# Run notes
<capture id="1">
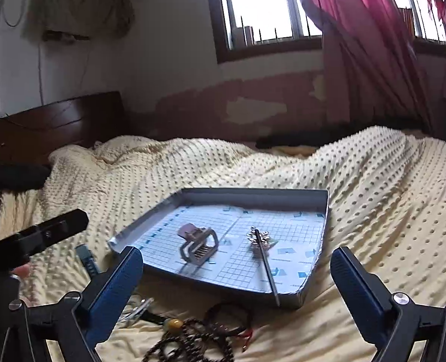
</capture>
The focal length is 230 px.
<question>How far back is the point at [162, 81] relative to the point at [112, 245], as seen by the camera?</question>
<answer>112.5cm</answer>
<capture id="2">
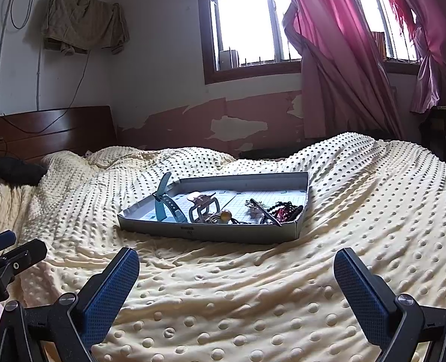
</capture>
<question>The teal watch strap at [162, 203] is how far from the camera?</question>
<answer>39.0cm</answer>
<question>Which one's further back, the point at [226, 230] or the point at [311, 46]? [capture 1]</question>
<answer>the point at [311, 46]</answer>
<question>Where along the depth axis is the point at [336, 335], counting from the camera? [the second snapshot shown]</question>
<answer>13.5cm</answer>
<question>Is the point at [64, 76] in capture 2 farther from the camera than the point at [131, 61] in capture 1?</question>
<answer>no</answer>
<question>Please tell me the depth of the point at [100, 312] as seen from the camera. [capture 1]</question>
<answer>6.6cm</answer>
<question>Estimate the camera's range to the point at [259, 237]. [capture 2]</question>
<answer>29.6cm</answer>
